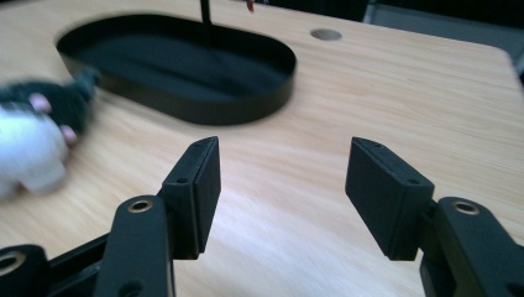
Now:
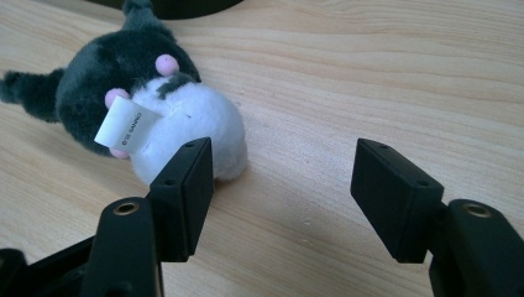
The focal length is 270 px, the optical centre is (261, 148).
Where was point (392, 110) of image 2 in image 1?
hidden
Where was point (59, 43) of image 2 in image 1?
[107, 132]
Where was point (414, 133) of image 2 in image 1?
hidden
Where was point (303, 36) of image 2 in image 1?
[310, 153]
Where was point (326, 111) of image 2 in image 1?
[330, 218]
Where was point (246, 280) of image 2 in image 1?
out of view
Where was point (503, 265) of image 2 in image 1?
on the gripper
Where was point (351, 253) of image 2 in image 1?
out of view
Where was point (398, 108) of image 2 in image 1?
hidden
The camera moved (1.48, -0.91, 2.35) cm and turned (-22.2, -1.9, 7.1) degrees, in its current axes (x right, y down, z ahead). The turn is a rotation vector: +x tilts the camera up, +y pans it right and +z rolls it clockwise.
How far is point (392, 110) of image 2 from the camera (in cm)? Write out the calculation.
Match in image 1: hidden, so can't triangulate
Depth ≈ 15.4 cm
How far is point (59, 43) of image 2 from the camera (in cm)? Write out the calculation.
Match in image 1: (107, 132)
Lens distortion: small
With the camera's turn undone = (107, 132) rotated by (22.2, 1.9, -7.1) degrees = (98, 42)
Disparity in x = 98 − 59 = 39 px
Pixels from centre = 98 − 261 = -163 px
Depth = (focal length × move right − pixels from centre × move ahead) ÷ disparity = (270 × 1.48 − (-163) × 2.35) ÷ 39 = (399.6 − (-383.05)) ÷ 39 = 782.65 ÷ 39 = 20.1 cm
